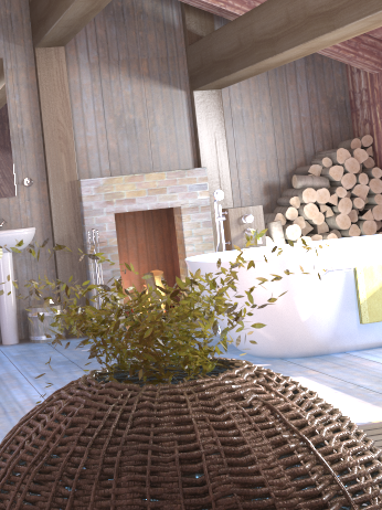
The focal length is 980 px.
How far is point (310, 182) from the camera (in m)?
8.401
